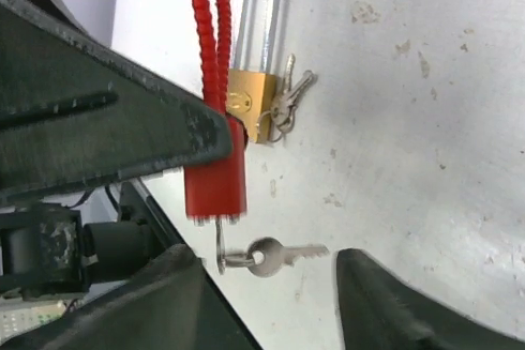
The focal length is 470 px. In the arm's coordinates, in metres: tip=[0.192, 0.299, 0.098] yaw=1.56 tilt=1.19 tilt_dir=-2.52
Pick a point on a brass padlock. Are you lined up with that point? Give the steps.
Brass padlock: pixel (252, 84)
Spot straight below the gripper: (446, 237)
Error right in the image ≈ -0.138 m
Error up in the image ≈ 0.089 m
Image right, in the arm's axes = (cos(yaw), sin(yaw)) = (cos(1.56), sin(1.56)) = (0.011, 1.000)
Image up, in the arm's axes = (-sin(yaw), cos(yaw)) = (-1.000, 0.011)
Move = error right × image right + error up × image up = -0.138 × (0.011, 1.000) + 0.089 × (-1.000, 0.011) = (-0.091, -0.137) m
Target = tip + move = (0.192, 0.299) + (-0.091, -0.137) = (0.101, 0.162) m
Length of the move = √((-0.091)² + (-0.137)²) = 0.164 m
Lined up (within 0.02 m)? 0.164 ≥ 0.02, so no
